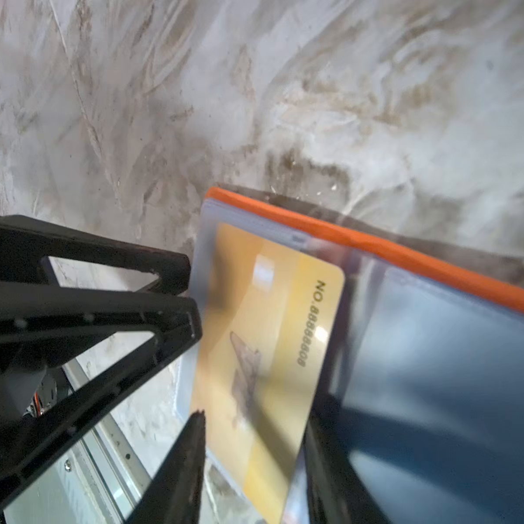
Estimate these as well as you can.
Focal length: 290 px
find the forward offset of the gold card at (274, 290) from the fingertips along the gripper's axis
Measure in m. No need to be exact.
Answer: 0.02 m
